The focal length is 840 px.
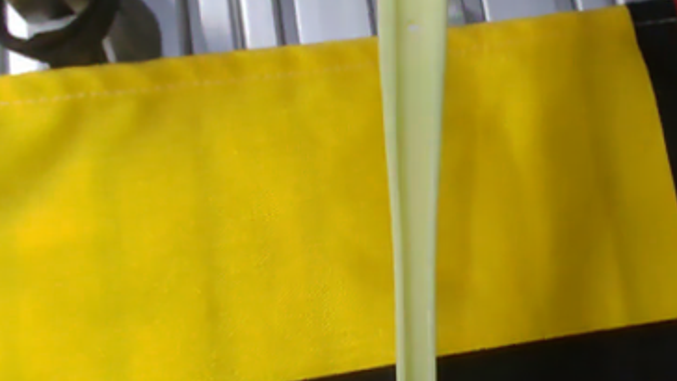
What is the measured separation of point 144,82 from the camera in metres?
0.348

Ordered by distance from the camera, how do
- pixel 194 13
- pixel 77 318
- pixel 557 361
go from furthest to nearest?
pixel 194 13 > pixel 77 318 > pixel 557 361

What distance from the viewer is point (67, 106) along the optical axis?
1.140 ft

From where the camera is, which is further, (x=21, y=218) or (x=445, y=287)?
(x=21, y=218)

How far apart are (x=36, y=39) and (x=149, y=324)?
0.371 ft

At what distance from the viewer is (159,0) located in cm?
36.6

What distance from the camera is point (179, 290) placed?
32.7cm

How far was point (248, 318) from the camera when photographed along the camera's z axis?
0.321 metres

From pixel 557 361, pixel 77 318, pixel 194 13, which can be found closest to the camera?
pixel 557 361

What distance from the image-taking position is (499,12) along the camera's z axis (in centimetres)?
35.0

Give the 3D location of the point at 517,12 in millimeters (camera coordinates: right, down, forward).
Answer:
(75, -75, 350)

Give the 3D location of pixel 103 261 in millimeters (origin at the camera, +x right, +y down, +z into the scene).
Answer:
(-89, 27, 333)

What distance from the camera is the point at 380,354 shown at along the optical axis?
0.312 meters

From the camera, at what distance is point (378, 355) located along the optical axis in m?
0.312

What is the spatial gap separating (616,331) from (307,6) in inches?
7.21

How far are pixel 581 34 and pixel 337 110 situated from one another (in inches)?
4.12

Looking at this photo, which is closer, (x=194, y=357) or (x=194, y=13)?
(x=194, y=357)

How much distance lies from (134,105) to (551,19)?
172mm

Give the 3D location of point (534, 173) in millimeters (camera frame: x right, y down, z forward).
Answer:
(77, -7, 325)

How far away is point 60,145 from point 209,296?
85 millimetres

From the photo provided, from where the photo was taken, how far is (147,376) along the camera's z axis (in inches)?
12.55

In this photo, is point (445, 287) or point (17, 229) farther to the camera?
point (17, 229)

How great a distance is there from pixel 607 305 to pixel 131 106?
0.662ft
